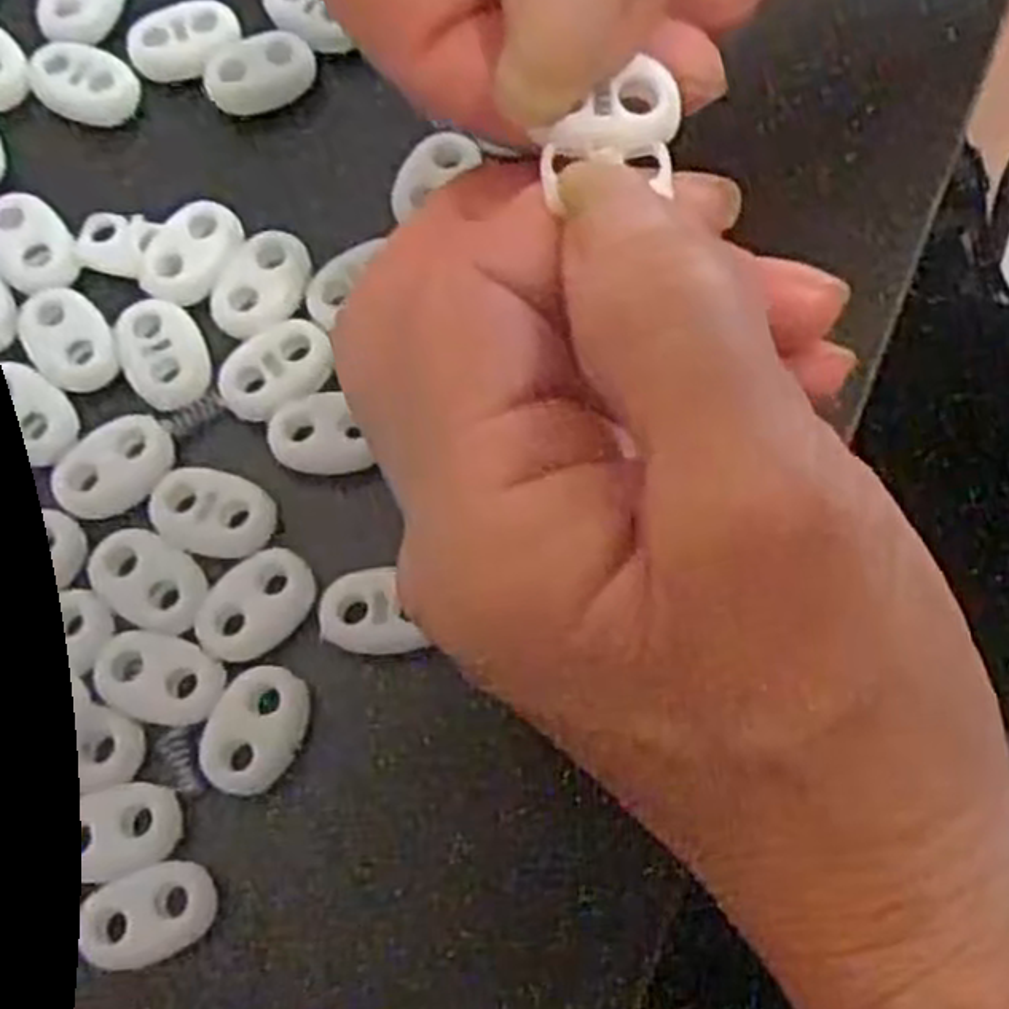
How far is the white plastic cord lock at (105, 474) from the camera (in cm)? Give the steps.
Endpoints: (62, 510), (167, 429)
True size ≈ 2.4 cm
Size in pixels = sqrt((167 - 62)^2 + (510 - 429)^2) = 133 px
Focal length ≈ 1200 px
Depth = focal length * true size / size in pixels = 1200 * 2.4 / 133 = 21.7 cm
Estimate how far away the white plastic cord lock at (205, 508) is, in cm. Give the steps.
Endpoints: (147, 513), (277, 513)
True size ≈ 2.3 cm
Size in pixels = 277 - 147 = 130 px
Depth = focal length * true size / size in pixels = 1200 * 2.3 / 130 = 21.2 cm
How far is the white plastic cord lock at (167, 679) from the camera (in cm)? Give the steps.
Endpoints: (92, 679), (226, 679)
True size ≈ 2.3 cm
Size in pixels = 226 - 92 = 134 px
Depth = focal length * true size / size in pixels = 1200 * 2.3 / 134 = 20.6 cm
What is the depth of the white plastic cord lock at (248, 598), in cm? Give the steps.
Endpoints: (208, 654), (303, 560)
True size ≈ 2.3 cm
Size in pixels = sqrt((303 - 208)^2 + (654 - 560)^2) = 134 px
Depth = focal length * true size / size in pixels = 1200 * 2.3 / 134 = 20.6 cm
